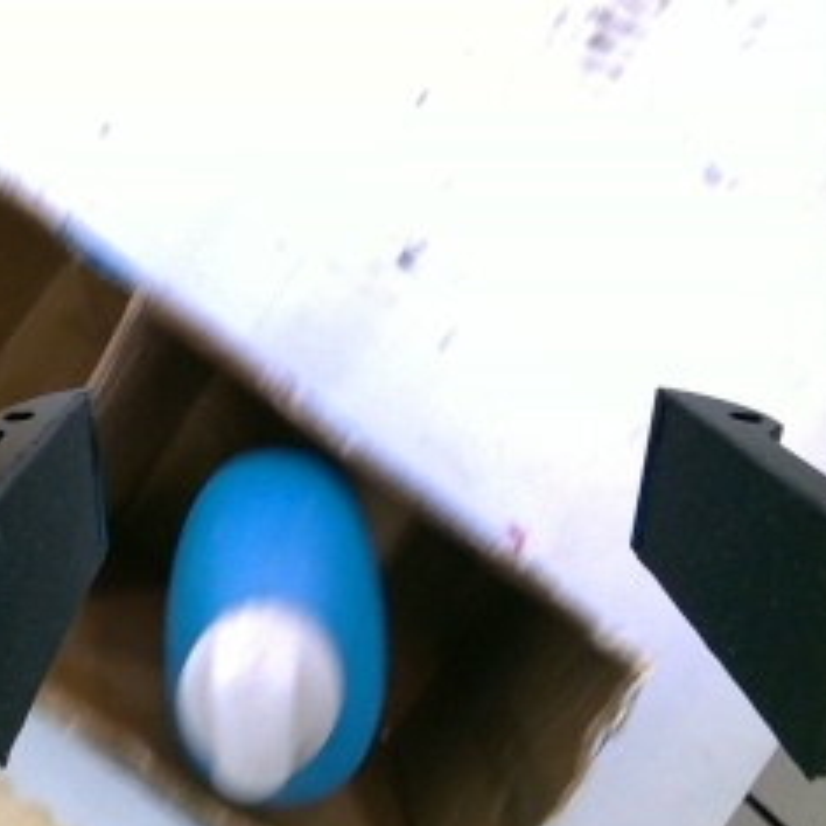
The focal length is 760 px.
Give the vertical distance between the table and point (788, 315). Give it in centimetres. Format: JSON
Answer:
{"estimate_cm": 0.0}
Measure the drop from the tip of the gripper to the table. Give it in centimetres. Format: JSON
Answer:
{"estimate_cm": 23.5}
